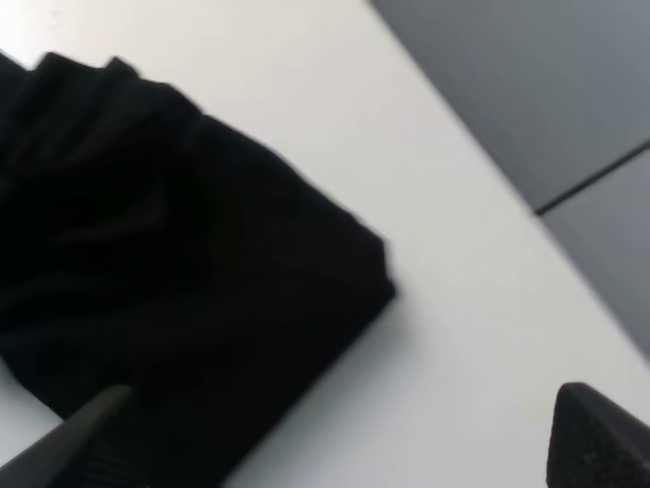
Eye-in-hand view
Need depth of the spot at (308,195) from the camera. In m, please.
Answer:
Somewhere near 0.361 m.
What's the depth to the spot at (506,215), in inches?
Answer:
Estimated at 16.8 in.
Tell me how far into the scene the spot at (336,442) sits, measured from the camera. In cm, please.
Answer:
I'd say 35.0 cm.
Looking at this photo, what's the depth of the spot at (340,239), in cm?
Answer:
Roughly 35.6 cm.
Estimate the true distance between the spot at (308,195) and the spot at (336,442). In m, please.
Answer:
I'd say 0.143 m.
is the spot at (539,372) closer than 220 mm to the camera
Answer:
Nope.
